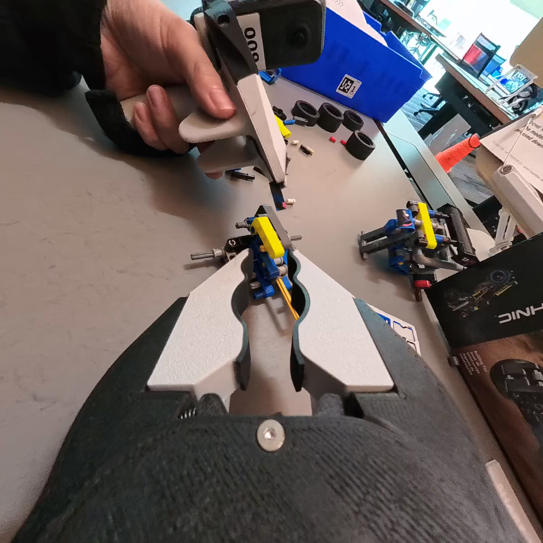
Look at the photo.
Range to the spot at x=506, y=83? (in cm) 406.5 centimeters
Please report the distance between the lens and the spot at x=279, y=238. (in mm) 169 millimeters
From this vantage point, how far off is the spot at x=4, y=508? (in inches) 3.5 inches
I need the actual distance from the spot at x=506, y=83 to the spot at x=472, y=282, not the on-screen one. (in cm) 635.0 centimeters
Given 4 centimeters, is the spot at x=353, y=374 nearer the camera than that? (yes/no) No
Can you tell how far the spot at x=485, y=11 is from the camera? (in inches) 158.8 inches
